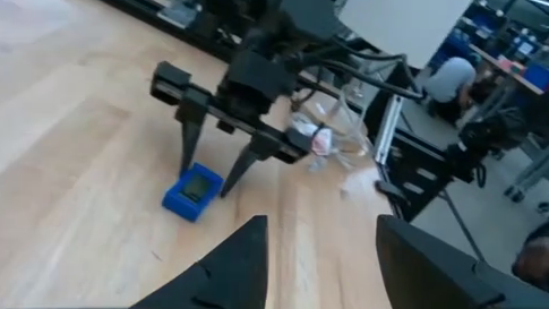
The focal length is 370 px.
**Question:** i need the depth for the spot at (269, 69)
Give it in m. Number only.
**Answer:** 0.358

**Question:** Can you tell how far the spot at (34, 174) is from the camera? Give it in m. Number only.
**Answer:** 0.296

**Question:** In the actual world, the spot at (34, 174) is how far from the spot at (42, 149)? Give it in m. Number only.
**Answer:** 0.032

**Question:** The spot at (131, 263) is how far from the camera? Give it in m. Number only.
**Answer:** 0.275

